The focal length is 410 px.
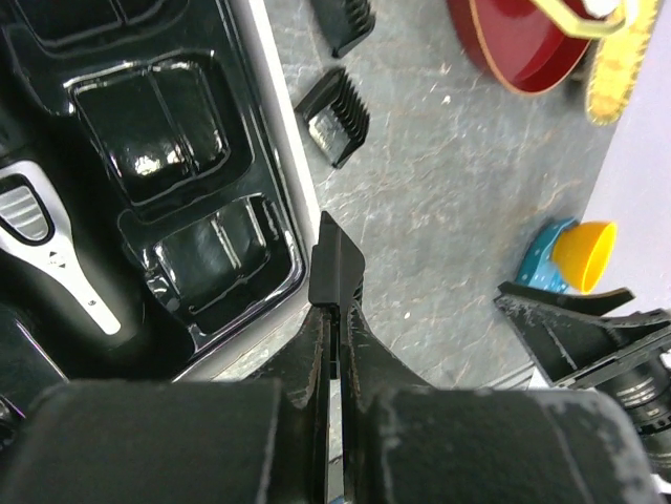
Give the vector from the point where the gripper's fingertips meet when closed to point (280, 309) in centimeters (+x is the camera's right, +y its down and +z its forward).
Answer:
(-3.0, 1.0, 6.2)

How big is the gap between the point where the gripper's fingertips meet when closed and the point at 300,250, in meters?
0.07

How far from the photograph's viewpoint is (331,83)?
0.809 ft

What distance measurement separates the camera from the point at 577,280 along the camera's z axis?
593mm

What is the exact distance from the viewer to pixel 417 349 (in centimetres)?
45.2

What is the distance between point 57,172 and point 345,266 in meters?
0.10

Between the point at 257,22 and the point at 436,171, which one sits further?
the point at 436,171

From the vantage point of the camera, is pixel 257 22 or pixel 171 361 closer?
pixel 257 22

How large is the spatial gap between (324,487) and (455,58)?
339 mm

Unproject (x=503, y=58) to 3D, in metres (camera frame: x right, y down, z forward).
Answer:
(0.149, -0.179, 0.374)

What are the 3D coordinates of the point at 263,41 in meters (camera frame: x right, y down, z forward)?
(-0.030, -0.081, 0.156)

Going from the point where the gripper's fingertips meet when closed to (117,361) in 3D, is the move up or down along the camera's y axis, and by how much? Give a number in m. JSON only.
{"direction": "down", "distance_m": 0.026}

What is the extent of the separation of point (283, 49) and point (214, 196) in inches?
4.11

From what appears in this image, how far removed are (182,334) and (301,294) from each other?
0.203ft

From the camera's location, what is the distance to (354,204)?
30.6cm

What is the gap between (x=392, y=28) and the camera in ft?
0.90

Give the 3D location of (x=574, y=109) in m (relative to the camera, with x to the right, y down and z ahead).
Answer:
(0.302, -0.187, 0.529)

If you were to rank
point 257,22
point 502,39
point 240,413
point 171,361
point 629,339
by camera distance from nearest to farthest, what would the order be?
point 240,413
point 257,22
point 171,361
point 629,339
point 502,39

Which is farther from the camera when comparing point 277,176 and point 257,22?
point 277,176

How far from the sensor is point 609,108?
0.54 metres

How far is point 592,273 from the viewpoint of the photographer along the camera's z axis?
2.021 ft

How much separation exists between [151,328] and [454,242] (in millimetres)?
323

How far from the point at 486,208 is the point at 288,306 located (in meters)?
0.31

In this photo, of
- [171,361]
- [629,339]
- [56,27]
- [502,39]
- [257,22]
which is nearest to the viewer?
[56,27]

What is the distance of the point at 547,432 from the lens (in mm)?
31

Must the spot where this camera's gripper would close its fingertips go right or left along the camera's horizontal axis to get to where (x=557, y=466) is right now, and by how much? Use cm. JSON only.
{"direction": "right", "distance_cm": 1.7}

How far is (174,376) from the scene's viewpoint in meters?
0.18
